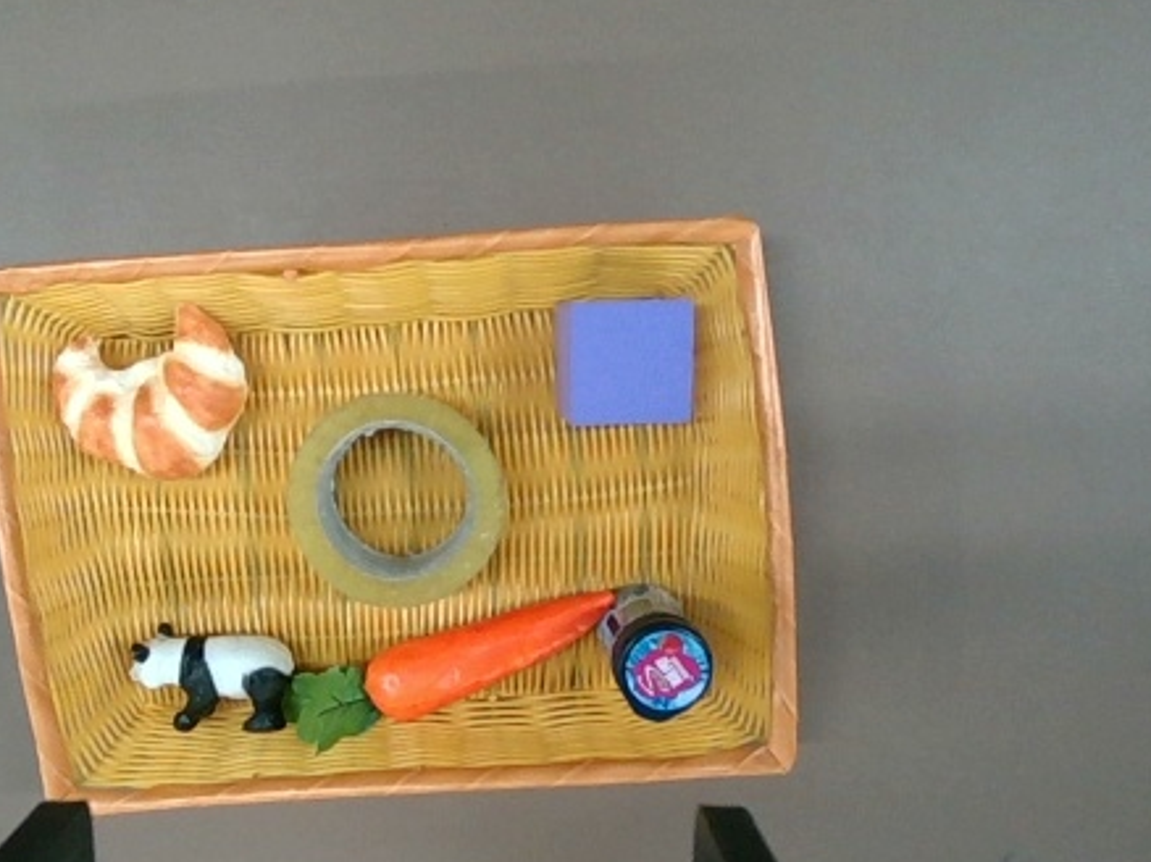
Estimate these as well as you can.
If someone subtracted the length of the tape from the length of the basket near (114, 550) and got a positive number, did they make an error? No.
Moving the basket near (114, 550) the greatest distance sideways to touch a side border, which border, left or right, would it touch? Right.
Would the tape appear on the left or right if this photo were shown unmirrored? Left.
